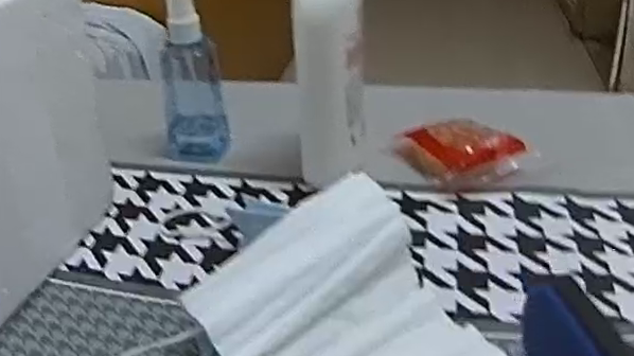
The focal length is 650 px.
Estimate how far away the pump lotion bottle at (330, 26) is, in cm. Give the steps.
True span ≈ 4.2 cm
Endpoints: (293, 31), (361, 23)
Span in pixels = sqrt((361 - 293)^2 + (31 - 23)^2) = 68 px
Depth = focal length * true span / span in pixels = 650 * 4.2 / 68 = 40.1 cm
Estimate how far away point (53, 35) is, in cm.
34.8
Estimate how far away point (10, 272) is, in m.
0.320
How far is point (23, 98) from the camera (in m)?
0.327
